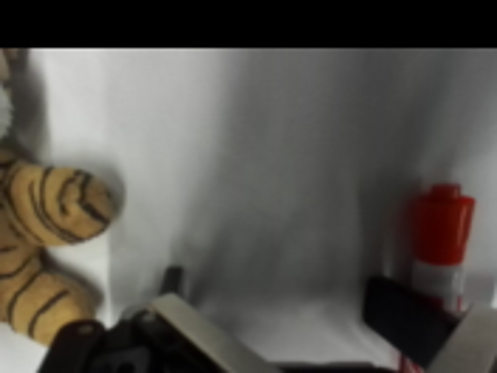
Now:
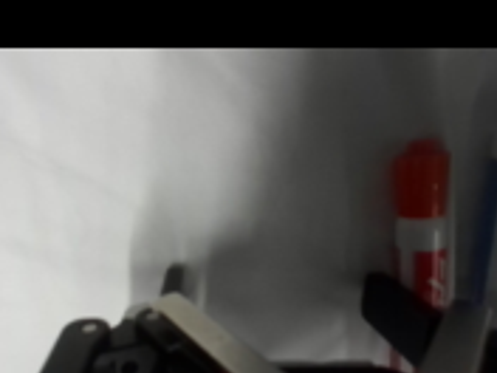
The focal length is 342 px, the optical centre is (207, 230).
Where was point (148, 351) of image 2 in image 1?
on the gripper
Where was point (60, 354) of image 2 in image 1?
on the gripper
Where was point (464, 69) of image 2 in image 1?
out of view
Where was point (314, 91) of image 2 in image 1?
out of view
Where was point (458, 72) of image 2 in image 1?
out of view
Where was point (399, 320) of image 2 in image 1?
on the gripper
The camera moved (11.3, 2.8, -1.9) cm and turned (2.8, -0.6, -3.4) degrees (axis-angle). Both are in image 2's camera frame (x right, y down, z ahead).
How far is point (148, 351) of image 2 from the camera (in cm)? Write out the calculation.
Match in image 1: it moves with the camera, so can't triangulate
Estimated depth ≈ 10.2 cm
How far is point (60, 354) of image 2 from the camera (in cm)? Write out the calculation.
Match in image 1: it moves with the camera, so can't triangulate
Estimated depth ≈ 9.0 cm
